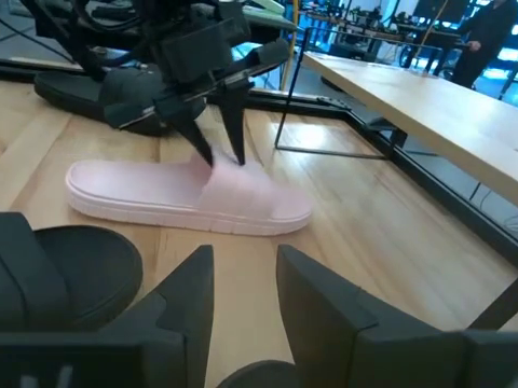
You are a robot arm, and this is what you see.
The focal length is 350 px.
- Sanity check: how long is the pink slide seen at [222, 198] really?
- approximately 25.7cm
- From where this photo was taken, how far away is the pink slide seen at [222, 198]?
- approximately 33.4cm
